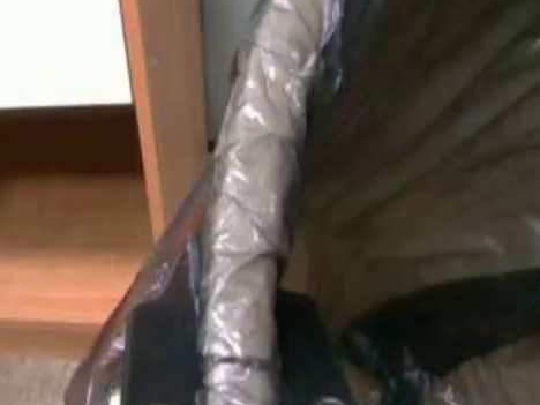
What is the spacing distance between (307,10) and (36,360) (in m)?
0.58

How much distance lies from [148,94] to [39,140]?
391 millimetres

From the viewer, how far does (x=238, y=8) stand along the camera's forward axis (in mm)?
754

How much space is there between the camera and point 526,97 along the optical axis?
245 millimetres

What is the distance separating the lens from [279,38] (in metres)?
0.14

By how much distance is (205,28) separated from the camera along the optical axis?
761 millimetres

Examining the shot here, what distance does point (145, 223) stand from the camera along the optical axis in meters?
0.66

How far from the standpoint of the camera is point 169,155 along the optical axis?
0.53 m

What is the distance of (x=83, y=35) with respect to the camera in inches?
15.90

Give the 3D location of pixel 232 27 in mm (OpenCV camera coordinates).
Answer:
(-54, -174, 769)

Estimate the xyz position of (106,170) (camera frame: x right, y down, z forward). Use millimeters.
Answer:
(-215, -32, 720)

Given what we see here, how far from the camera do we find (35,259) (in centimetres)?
63.0

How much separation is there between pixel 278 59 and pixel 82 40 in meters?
0.31

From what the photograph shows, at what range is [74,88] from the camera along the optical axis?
1.399 ft

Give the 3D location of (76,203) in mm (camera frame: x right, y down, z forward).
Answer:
(-245, 0, 685)
